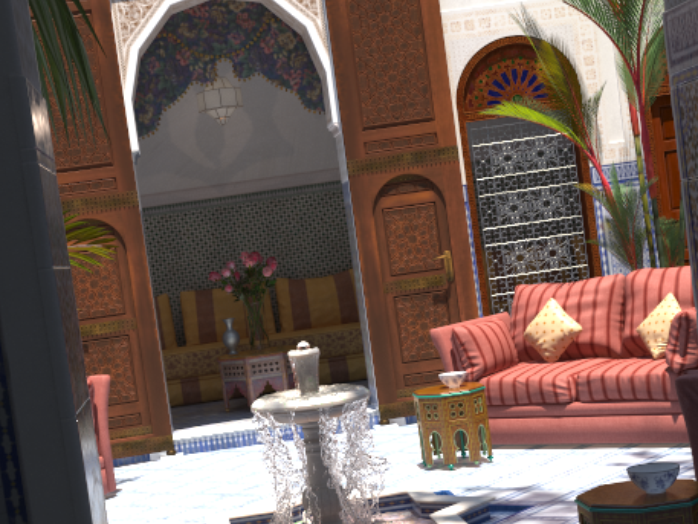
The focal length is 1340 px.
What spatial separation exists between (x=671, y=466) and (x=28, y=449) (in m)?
1.69

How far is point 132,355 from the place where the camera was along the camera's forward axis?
679 centimetres

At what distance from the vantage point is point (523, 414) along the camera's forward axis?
5821mm

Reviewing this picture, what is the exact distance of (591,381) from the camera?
5602mm

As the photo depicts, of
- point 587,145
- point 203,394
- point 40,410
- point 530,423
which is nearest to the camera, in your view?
point 40,410

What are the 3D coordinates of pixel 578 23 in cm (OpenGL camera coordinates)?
(116, 121, -713)

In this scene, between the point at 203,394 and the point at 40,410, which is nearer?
the point at 40,410

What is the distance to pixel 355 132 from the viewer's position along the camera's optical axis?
6.93 meters

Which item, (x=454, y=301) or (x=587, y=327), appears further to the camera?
(x=454, y=301)

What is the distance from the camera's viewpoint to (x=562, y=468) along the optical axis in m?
5.29

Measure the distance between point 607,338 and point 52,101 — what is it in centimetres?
295

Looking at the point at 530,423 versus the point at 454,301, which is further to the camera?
the point at 454,301

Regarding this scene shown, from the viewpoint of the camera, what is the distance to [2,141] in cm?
199

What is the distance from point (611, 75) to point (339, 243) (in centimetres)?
270

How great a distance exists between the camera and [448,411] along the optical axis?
18.1ft

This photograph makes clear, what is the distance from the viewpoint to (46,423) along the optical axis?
78.5 inches

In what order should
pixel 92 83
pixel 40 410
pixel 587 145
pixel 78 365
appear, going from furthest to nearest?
pixel 587 145 → pixel 92 83 → pixel 78 365 → pixel 40 410

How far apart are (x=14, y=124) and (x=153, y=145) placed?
23.8 ft

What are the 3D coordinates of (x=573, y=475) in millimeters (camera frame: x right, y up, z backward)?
(842, -810, -5102)

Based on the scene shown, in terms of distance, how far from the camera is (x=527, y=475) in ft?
17.1

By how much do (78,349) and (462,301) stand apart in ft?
16.1

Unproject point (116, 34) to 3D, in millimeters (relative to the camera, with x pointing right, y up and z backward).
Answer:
(-1187, 1158, -6849)

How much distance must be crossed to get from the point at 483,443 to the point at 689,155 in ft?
11.4
